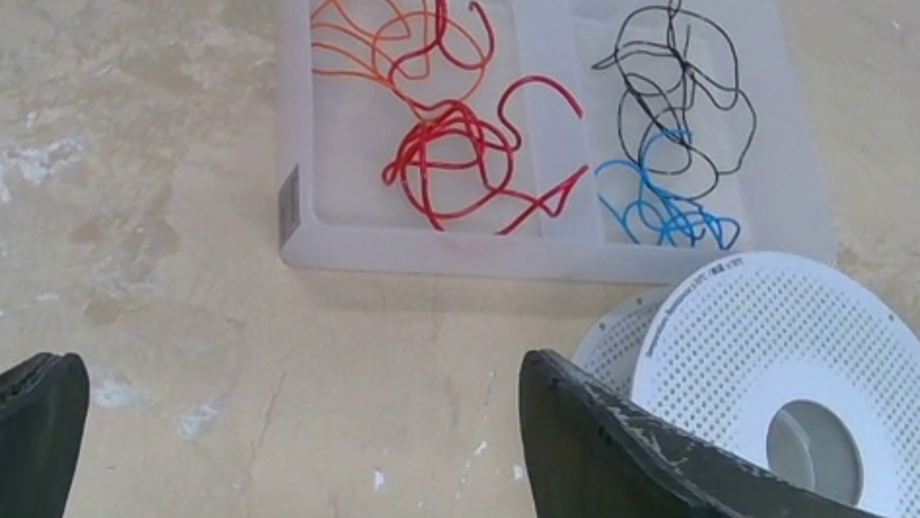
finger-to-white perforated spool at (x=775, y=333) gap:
32.5 cm
